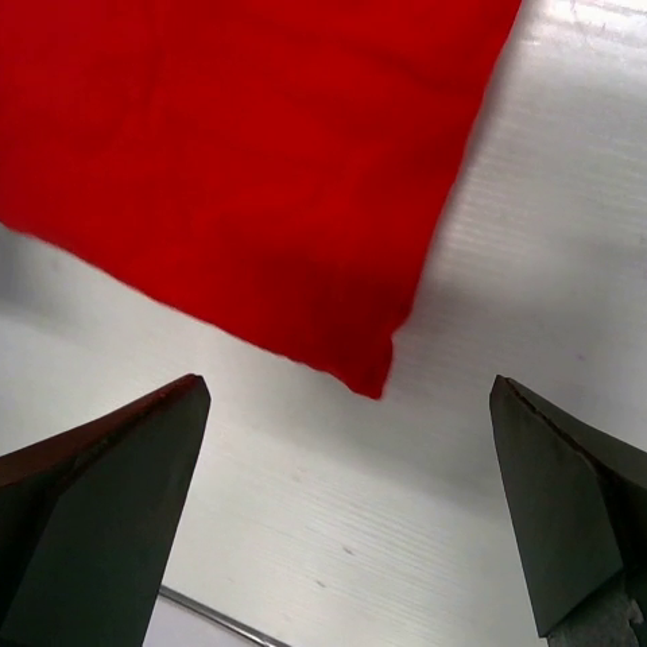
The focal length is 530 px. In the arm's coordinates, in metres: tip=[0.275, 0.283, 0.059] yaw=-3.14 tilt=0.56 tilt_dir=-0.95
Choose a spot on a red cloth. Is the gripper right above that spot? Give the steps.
Red cloth: at (250, 158)
Where the gripper would land: (390, 336)
Offset right in the picture ≈ -0.048 m
Offset up in the picture ≈ 0.057 m
Picture right, in the arm's axes = (cos(yaw), sin(yaw)) = (cos(-3.14), sin(-3.14)) = (-1.000, -0.002)
Picture up, in the arm's axes = (-sin(yaw), cos(yaw)) = (0.002, -1.000)
Move = offset right · picture right + offset up · picture up = -0.048 · (-1.000, -0.002) + 0.057 · (0.002, -1.000) = (0.048, -0.057) m
Target = tip + move = (0.275, 0.283) + (0.048, -0.057) = (0.323, 0.226) m
Length of the move = √(0.048² + (-0.057)²) = 0.075 m
Lined up (within 0.02 m)? 0.075 ≥ 0.02, so no
